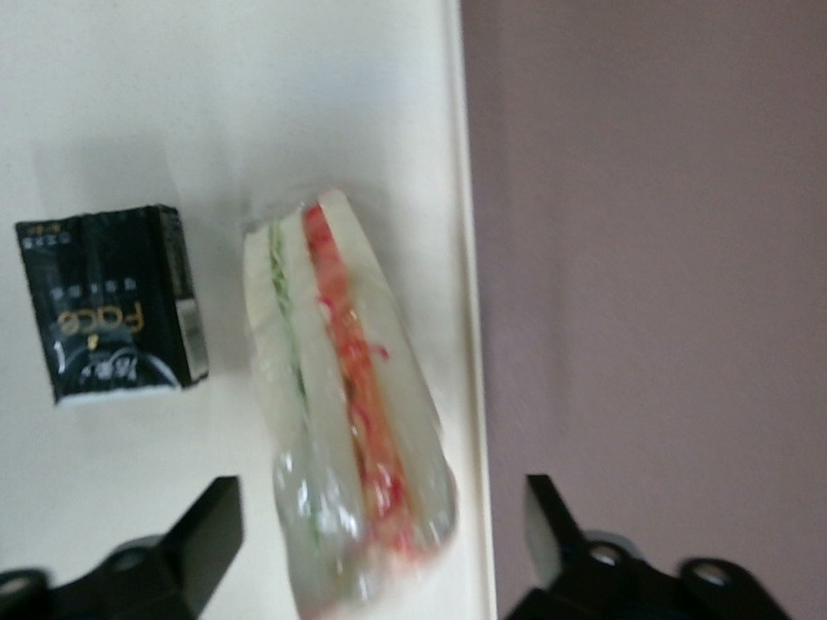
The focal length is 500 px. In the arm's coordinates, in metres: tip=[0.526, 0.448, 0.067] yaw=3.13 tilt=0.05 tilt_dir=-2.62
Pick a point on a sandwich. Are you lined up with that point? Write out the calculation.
Sandwich: at (346, 428)
Going straight down, the gripper lands at: (387, 481)
Error right in the picture ≈ -0.011 m
Error up in the picture ≈ 0.023 m
Picture right, in the arm's axes = (cos(yaw), sin(yaw)) = (cos(3.13), sin(3.13)) = (-1.000, 0.012)
Picture up, in the arm's axes = (-sin(yaw), cos(yaw)) = (-0.012, -1.000)
Move = error right · picture right + error up · picture up = -0.011 · (-1.000, 0.012) + 0.023 · (-0.012, -1.000) = (0.011, -0.023) m
Target = tip + move = (0.526, 0.448) + (0.011, -0.023) = (0.537, 0.425) m
Distance to move = √(0.011² + (-0.023)²) = 0.025 m
Lined up (within 0.02 m)? 0.025 ≥ 0.02, so no
